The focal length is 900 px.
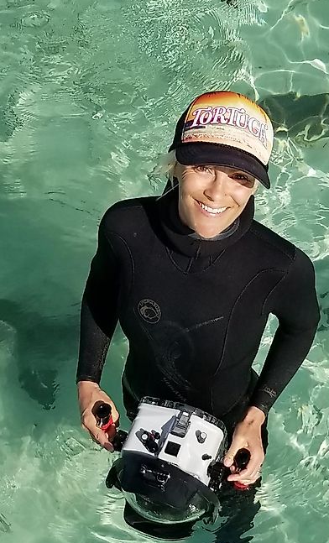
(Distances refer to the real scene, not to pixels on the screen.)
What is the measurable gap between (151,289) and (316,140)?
12.0 ft

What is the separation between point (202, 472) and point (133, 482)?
268 mm

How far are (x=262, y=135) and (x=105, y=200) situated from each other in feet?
10.7

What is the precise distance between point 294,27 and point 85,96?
194 centimetres

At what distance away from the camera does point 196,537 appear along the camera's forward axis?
4805 mm

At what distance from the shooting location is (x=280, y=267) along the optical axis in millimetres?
3429

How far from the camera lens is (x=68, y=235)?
6.18m

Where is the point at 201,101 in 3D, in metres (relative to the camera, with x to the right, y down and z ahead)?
(0.14, -0.60, 3.27)

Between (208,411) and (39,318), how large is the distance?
220 centimetres

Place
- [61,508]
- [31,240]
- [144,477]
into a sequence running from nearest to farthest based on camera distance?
1. [144,477]
2. [61,508]
3. [31,240]

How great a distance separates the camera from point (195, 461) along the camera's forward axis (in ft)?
10.8

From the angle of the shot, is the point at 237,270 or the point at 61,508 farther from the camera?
the point at 61,508

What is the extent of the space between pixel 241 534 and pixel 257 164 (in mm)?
2324

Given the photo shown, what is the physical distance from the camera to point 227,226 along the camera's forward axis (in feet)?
10.9

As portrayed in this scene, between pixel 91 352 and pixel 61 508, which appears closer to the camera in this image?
pixel 91 352

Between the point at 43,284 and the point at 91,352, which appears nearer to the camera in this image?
the point at 91,352

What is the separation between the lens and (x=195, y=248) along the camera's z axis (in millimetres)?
3403

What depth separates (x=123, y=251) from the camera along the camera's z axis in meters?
3.51

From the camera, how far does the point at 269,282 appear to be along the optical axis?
347cm

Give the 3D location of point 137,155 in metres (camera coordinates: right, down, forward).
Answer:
(-0.19, -0.83, 6.62)

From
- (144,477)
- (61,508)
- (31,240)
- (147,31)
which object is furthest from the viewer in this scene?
(147,31)

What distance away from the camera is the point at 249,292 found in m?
3.49

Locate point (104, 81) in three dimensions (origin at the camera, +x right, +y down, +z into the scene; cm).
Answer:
(-45, -144, 707)
